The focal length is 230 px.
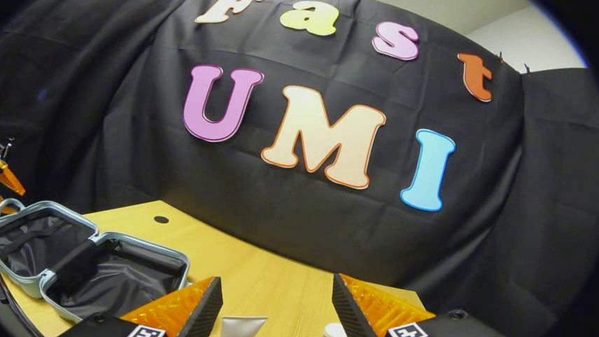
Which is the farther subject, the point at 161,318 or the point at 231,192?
the point at 231,192

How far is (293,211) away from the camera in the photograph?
0.786m

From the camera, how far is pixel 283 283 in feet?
1.985

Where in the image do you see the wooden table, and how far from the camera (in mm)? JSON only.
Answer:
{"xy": [260, 281], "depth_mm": 584}

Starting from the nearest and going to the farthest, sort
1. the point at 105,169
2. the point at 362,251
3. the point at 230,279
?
the point at 230,279, the point at 362,251, the point at 105,169

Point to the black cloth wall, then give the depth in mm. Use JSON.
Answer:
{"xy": [322, 225], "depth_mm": 773}

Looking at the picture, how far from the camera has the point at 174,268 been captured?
42.6 cm

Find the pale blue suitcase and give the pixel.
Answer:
(41, 286)

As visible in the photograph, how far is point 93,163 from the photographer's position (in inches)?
32.70

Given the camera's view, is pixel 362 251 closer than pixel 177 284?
No

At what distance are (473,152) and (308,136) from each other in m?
0.707

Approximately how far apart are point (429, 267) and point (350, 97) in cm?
84.7

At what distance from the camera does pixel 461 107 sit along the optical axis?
790mm

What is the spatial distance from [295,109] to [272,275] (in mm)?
655

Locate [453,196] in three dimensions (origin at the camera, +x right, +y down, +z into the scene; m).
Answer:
(0.601, 0.112, 0.730)

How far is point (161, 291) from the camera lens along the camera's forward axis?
0.352 metres

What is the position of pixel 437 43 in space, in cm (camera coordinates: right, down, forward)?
(73.2, -74.9, 84.9)

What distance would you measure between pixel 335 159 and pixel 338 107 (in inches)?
9.11

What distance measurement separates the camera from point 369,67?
866 mm

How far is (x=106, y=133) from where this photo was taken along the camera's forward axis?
0.851 m
